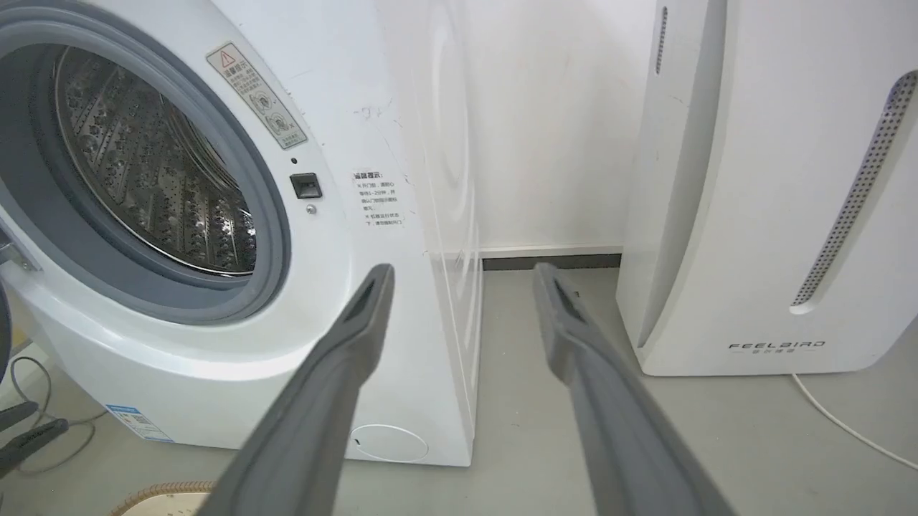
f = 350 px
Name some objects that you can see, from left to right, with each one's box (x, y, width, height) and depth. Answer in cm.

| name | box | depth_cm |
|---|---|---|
| white washing machine | [0, 0, 481, 466] | 64.3 |
| white air purifier | [617, 0, 301, 376] | 41.7 |

